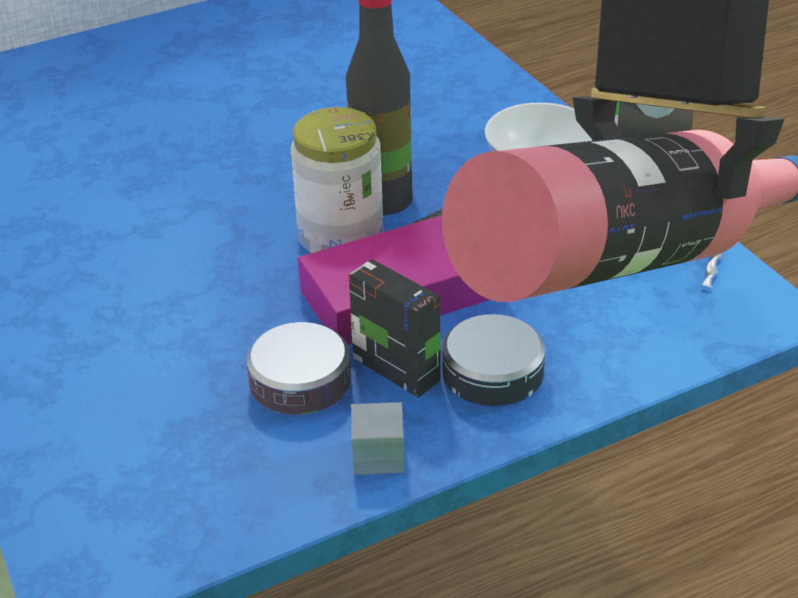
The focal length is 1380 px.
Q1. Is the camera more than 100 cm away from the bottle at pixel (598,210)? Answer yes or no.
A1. No

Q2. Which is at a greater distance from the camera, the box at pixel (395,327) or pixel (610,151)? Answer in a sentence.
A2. The box at pixel (395,327) is farther.

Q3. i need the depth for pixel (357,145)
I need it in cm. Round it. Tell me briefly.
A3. Looks like 122 cm.

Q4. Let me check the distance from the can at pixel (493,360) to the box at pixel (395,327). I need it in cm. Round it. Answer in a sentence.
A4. I'd say 8 cm.

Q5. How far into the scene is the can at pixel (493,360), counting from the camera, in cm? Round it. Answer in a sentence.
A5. The can at pixel (493,360) sits about 113 cm away.

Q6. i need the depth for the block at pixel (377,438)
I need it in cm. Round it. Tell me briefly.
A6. Estimated at 105 cm.

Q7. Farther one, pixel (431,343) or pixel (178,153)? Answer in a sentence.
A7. It would be pixel (178,153).

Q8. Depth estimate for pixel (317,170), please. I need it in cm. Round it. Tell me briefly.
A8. Estimated at 123 cm.

